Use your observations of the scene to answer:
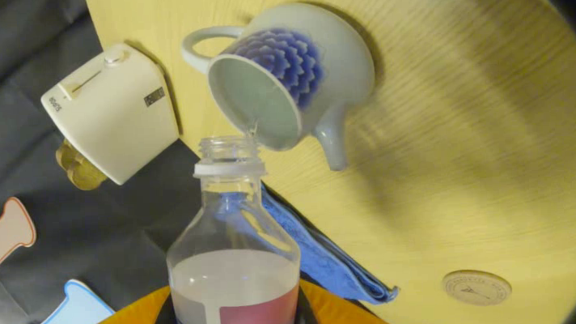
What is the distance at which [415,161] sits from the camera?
0.18 meters

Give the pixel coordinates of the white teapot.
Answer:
(289, 78)

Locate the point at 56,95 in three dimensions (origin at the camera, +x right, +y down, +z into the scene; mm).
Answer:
(-279, -102, 215)

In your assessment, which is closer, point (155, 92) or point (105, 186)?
point (155, 92)

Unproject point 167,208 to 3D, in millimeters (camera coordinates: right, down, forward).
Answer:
(-225, 101, 443)

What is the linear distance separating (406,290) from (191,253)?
1.288ft

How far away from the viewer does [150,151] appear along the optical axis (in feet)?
1.26

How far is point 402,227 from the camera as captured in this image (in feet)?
0.81

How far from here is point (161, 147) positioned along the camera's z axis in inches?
16.06

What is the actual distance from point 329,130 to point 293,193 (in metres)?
0.22

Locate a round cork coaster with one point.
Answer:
(476, 287)

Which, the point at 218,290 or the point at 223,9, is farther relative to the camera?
the point at 223,9

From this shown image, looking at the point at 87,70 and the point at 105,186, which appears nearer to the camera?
the point at 87,70

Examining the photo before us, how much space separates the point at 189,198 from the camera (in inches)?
18.38

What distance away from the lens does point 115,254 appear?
371mm

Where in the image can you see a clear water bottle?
(236, 300)

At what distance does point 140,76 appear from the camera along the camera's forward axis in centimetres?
27.7

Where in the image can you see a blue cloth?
(332, 260)

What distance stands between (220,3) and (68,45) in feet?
1.68

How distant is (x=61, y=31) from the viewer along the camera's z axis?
0.986ft

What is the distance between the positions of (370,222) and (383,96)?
0.17 metres
